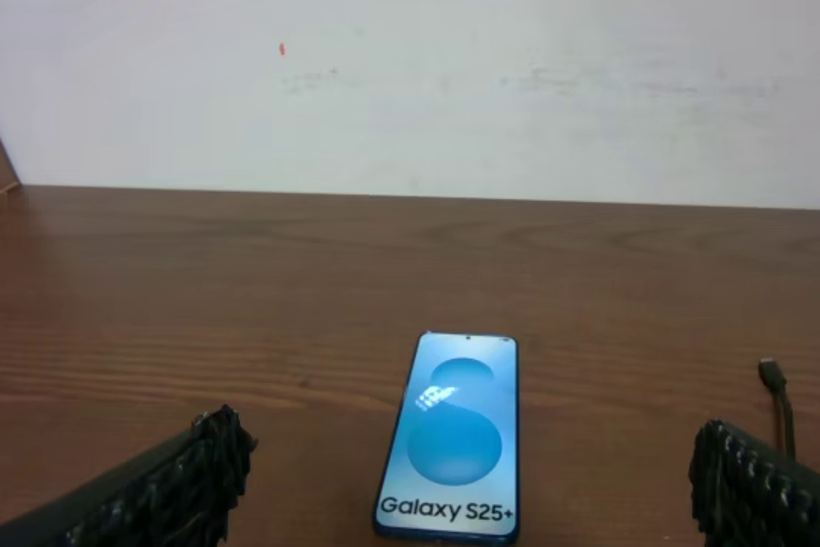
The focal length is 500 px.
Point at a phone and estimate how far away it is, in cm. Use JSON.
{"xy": [447, 499], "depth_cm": 25.5}
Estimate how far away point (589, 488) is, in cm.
27.4
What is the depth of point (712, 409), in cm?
32.7
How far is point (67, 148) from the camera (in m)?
0.581
